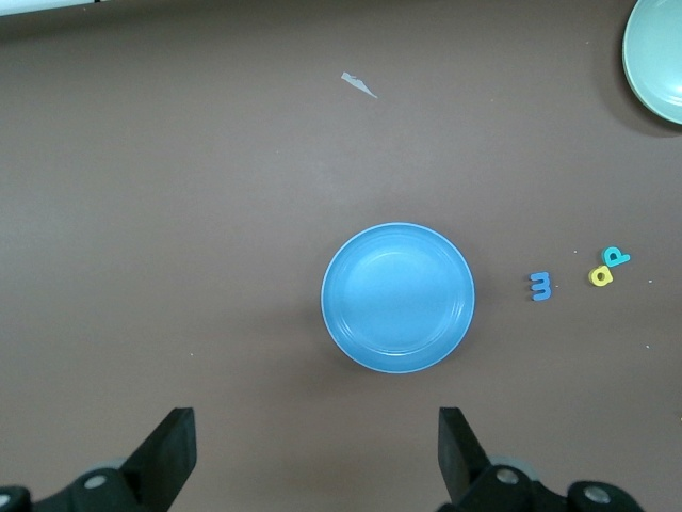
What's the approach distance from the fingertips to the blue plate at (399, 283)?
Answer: roughly 0.385 m
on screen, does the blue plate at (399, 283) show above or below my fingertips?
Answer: above
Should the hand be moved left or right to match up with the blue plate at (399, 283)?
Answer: right
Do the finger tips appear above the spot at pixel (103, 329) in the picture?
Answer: no
